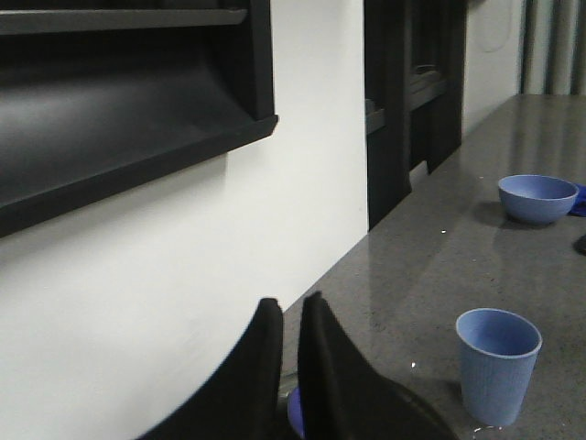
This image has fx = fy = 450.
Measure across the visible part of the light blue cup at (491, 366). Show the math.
True size ≈ 7.2 cm
Opposite edges: (460, 370), (533, 363)
Apparent size = √((533 − 460)² + (370 − 363)²) = 73 px
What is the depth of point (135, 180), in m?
0.364
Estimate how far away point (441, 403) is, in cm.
51.8
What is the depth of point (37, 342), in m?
0.381
